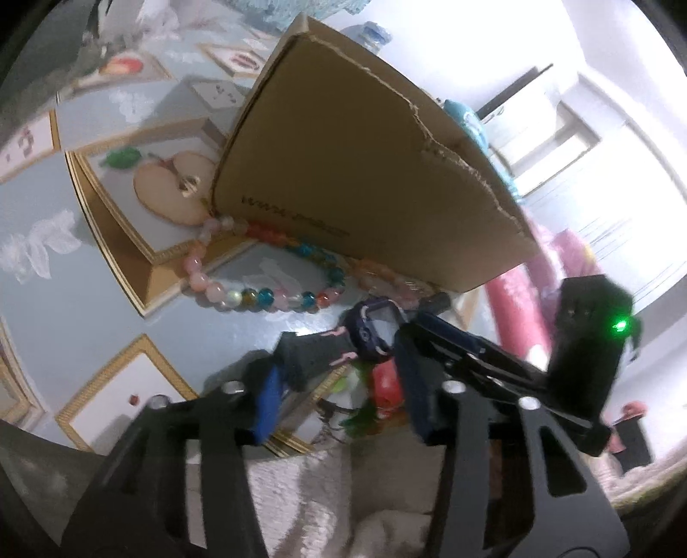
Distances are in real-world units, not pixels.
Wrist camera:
- spatial distance the point at (400, 199) to the point at (338, 70): 85 millimetres
- the point at (372, 76) z-depth: 84 millimetres
- depth diff the point at (158, 116) - the point at (338, 70): 60 millimetres
- closer to viewer the point at (400, 199) vs the point at (416, 231): The point at (400, 199)
- camera range to the point at (431, 436): 60 millimetres
